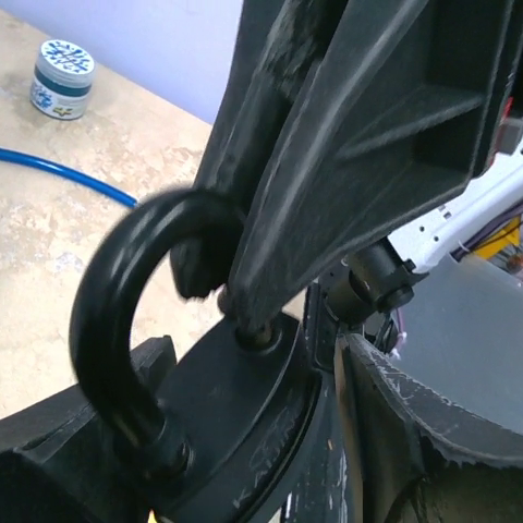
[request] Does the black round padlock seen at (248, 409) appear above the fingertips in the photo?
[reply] No.
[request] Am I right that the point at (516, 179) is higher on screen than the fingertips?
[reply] Yes.
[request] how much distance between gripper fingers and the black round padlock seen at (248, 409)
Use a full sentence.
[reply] Right now, the black round padlock seen at (248, 409) is 5.0 centimeters from the gripper tips.
